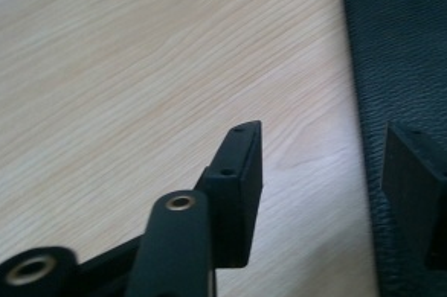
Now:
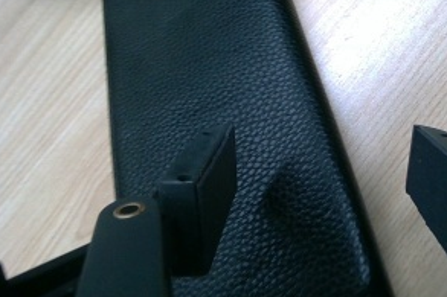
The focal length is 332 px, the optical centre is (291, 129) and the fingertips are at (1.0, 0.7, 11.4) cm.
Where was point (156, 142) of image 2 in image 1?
[410, 86]
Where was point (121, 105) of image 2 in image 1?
[365, 52]
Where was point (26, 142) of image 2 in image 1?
[225, 75]
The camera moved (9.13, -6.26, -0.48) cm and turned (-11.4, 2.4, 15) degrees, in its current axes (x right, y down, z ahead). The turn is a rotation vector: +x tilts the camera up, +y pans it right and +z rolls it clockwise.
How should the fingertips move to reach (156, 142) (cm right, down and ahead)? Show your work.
Same point in image 1: (410, 86)
Lens distortion: small
Without the rotation = (410, 86) rotated by (11.4, -2.4, -15) degrees = (376, -12)
Disparity in x = 376 − 156 = 220 px
Pixels from centre = 376 − 291 = 85 px
Depth = (focal length × move right − pixels from centre × move ahead) ÷ disparity = (332 × 9.13 − 85 × (-0.48)) ÷ 220 = (3031.16 − (-40.8)) ÷ 220 = 3071.96 ÷ 220 = 14.0 cm
Right of the camera = (x − centre x) × depth ÷ focal length = (156 − 291) × 14.0 ÷ 332 = -5.7 cm
Down from the camera = (y − centre y) × depth ÷ focal length = (142 − 129) × 14.0 ÷ 332 = 0.5 cm
From the fingertips = (right, down, depth) − fingertips = (-5.7, 0.5, 14.0) − (1.0, 0.7, 11.4) = (-6.7, -0.2, 2.6) cm
Between the fingers? no
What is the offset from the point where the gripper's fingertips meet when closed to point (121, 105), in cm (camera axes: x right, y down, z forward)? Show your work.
Same point in image 1: (365, 52)
Lens distortion: small
Without the rotation = (365, 52) rotated by (11.4, -2.4, -15) degrees = (323, -37)
Disparity in x = 323 − 121 = 202 px
Pixels from centre = 323 − 291 = 32 px
Depth = (focal length × move right − pixels from centre × move ahead) ÷ disparity = (332 × 9.13 − 32 × (-0.48)) ÷ 202 = (3031.16 − (-15.36)) ÷ 202 = 3046.52 ÷ 202 = 15.1 cm
Right of the camera = (x − centre x) × depth ÷ focal length = (121 − 291) × 15.1 ÷ 332 = -7.7 cm
Down from the camera = (y − centre y) × depth ÷ focal length = (105 − 129) × 15.1 ÷ 332 = -1.1 cm
From the fingertips = (right, down, depth) − fingertips = (-7.7, -1.1, 15.1) − (1.0, 0.7, 11.4) = (-8.7, -1.8, 3.7) cm
Between the fingers? no
